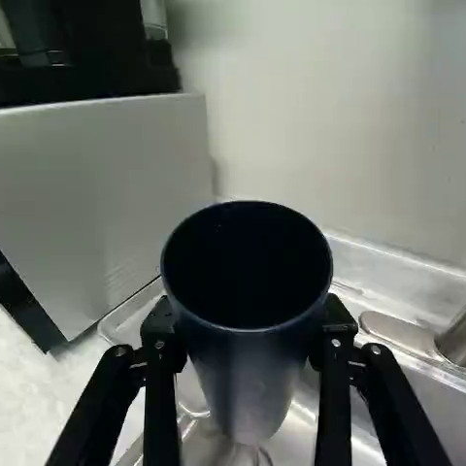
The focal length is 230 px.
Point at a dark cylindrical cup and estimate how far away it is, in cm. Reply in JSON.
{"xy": [247, 264], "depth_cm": 16.2}
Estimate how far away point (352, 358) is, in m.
0.120
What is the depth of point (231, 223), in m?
0.148
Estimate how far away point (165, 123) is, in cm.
35.4
